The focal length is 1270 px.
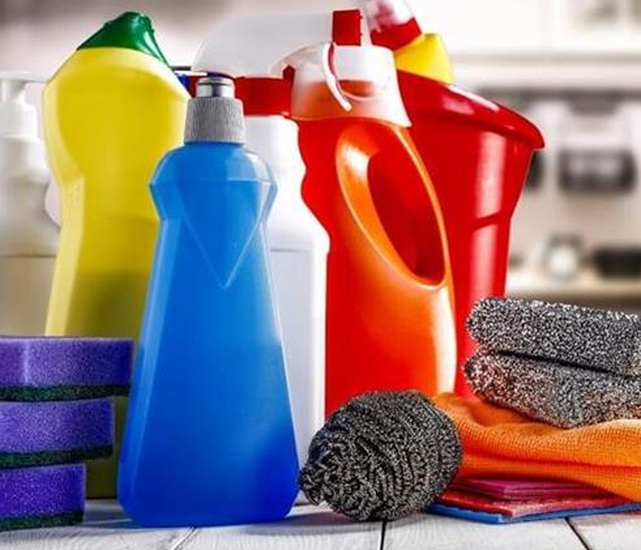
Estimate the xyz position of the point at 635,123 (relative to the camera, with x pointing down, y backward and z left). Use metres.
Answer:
(-0.40, -3.33, -0.83)

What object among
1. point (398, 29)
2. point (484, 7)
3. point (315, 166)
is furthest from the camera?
point (484, 7)

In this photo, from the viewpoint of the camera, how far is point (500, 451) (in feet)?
2.24

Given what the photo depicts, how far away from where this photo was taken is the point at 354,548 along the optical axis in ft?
1.91

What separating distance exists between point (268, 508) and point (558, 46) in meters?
2.61

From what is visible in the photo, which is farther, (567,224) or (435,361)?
(567,224)

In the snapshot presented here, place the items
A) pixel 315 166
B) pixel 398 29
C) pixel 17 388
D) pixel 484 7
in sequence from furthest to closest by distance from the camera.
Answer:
1. pixel 484 7
2. pixel 398 29
3. pixel 315 166
4. pixel 17 388

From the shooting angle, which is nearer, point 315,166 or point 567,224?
point 315,166

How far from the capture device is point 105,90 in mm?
717

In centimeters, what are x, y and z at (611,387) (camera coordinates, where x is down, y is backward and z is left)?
(6, -69, -16)

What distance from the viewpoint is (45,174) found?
76 centimetres

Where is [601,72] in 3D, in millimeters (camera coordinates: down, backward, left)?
(-522, -3251, -724)

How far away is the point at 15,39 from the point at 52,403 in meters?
2.77

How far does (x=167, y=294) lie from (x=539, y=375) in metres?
0.21

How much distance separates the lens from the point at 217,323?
63 centimetres

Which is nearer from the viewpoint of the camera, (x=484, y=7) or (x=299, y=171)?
(x=299, y=171)

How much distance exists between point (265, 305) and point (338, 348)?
0.13m

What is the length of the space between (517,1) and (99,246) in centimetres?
255

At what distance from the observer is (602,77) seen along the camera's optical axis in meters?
3.25

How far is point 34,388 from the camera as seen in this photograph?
24.1 inches

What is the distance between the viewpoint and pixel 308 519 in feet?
2.16

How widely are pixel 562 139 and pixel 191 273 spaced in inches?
109

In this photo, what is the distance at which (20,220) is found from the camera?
749 millimetres
